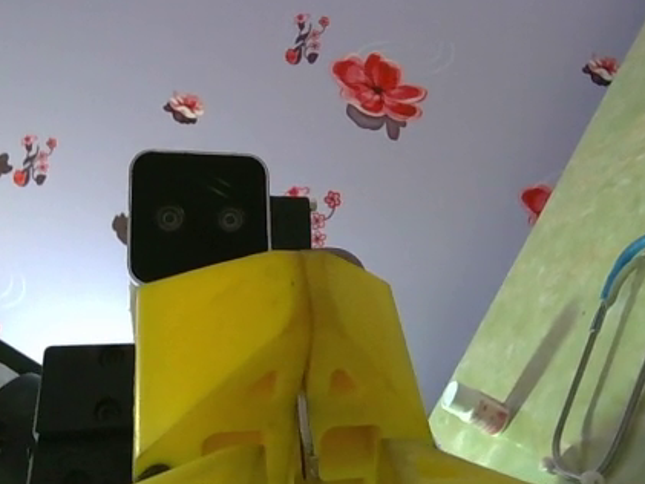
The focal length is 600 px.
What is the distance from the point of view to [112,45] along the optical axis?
700 millimetres

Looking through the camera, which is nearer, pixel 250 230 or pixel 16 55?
pixel 250 230

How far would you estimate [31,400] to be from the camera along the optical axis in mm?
214

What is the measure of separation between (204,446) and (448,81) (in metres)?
0.69

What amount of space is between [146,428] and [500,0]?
2.437ft

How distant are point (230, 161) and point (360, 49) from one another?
570mm

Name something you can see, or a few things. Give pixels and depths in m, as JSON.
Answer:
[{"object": "key", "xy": [307, 483], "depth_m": 0.097}]

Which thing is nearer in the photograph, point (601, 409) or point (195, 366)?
point (195, 366)

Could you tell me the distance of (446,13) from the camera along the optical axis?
714 millimetres

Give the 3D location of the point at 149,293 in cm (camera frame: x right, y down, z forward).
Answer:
(-3.0, 0.9, 10.2)

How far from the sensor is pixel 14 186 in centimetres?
70.6

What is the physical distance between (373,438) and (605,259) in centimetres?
44.4

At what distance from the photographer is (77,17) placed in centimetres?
69.6

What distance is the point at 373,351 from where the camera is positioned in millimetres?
90

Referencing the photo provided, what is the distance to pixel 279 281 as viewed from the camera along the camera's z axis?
0.09m

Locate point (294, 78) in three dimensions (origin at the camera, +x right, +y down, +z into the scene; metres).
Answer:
(-0.033, -0.195, 0.712)

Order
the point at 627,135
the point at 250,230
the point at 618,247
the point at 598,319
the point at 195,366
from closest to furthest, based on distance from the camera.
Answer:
the point at 195,366 → the point at 250,230 → the point at 598,319 → the point at 618,247 → the point at 627,135

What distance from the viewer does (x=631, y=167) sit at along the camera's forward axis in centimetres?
51.5
